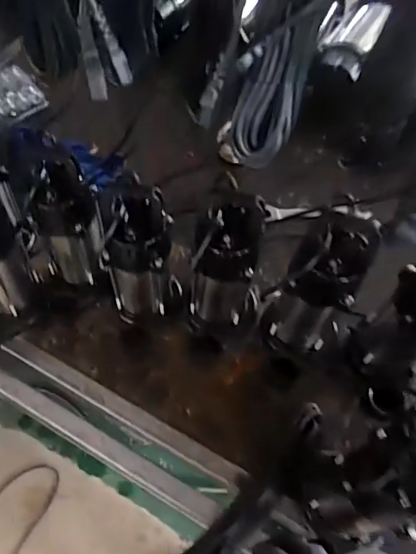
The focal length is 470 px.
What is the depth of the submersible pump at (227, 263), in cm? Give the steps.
Edges: (233, 191), (219, 334)
Real span: about 21.6 cm
Span in pixels = sqrt((233 - 219)^2 + (334 - 191)^2) = 144 px
Depth = focal length * real span / span in pixels = 470 * 21.6 / 144 = 70.5 cm
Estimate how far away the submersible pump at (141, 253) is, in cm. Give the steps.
Edges: (138, 184), (136, 322)
Real span: about 20.6 cm
Span in pixels = sqrt((138 - 136)^2 + (322 - 184)^2) = 138 px
Depth = focal length * real span / span in pixels = 470 * 20.6 / 138 = 70.2 cm
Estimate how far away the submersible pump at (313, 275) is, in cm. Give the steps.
Edges: (357, 214), (284, 355)
Real span: about 22.8 cm
Span in pixels = sqrt((357 - 284)^2 + (355 - 214)^2) = 159 px
Depth = focal length * real span / span in pixels = 470 * 22.8 / 159 = 67.4 cm
